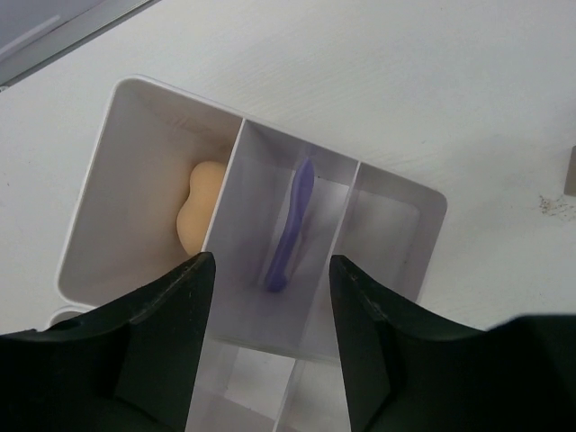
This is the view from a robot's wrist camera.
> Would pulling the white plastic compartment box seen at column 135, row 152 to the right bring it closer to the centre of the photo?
yes
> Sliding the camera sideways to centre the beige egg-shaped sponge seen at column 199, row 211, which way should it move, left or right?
left
